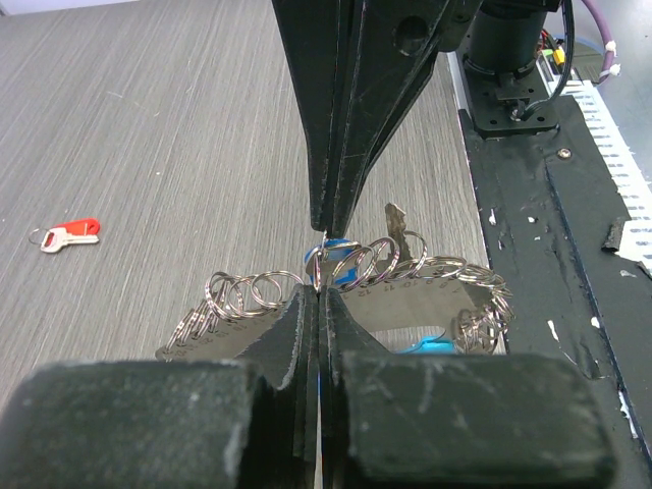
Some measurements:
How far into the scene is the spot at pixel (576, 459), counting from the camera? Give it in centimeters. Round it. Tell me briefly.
Around 3 cm.
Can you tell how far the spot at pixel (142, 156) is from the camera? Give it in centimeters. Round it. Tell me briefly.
It's roughly 40 cm from the lens.
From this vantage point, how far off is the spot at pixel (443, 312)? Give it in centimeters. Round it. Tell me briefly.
Roughly 18 cm.
